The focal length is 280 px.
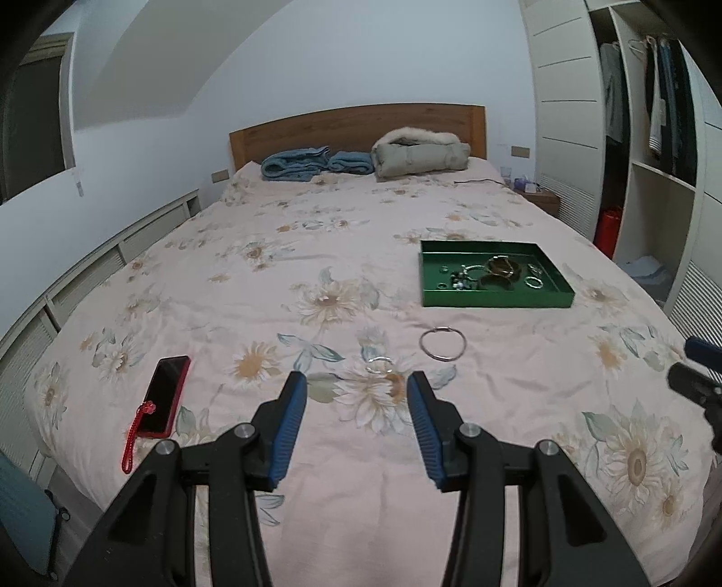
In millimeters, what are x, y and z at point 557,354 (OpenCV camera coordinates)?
(299, 76, 333)

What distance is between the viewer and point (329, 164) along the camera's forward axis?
58.27 inches

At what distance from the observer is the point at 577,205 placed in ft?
4.172

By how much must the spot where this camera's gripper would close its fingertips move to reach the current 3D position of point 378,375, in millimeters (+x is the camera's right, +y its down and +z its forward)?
(27, 58, 224)

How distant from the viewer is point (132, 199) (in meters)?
1.277

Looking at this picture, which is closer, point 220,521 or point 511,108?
point 220,521

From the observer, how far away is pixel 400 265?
594 mm

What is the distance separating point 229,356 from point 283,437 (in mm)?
379

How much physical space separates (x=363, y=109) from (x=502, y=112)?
103.0 cm

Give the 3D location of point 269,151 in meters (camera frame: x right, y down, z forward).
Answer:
(-0.644, -1.112, 1.737)

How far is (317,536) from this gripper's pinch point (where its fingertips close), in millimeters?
199

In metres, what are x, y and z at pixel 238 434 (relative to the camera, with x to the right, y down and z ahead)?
(-0.035, 0.039, 0.070)

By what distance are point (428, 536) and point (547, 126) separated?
2.301 m

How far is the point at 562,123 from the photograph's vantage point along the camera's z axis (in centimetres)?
116.2

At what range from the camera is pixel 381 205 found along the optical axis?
3.311ft

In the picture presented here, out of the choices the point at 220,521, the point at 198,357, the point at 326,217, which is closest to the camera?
the point at 220,521

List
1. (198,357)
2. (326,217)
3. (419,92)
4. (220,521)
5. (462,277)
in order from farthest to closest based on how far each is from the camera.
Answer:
(419,92) > (326,217) > (462,277) > (198,357) > (220,521)

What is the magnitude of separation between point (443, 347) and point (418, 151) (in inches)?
50.57

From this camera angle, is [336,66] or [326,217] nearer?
[326,217]

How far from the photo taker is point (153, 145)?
1.345m

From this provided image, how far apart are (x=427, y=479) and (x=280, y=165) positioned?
1681 mm

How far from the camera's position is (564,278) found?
438mm

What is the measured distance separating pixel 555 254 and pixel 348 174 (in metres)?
1.264

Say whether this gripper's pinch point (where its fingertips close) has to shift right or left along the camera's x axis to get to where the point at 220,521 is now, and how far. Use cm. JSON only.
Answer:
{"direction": "left", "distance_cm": 2.9}

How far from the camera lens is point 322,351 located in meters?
0.400

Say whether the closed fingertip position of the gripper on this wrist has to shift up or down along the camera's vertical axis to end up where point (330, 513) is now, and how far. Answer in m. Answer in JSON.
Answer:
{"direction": "down", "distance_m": 0.169}

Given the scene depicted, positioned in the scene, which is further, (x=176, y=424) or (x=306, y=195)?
(x=306, y=195)
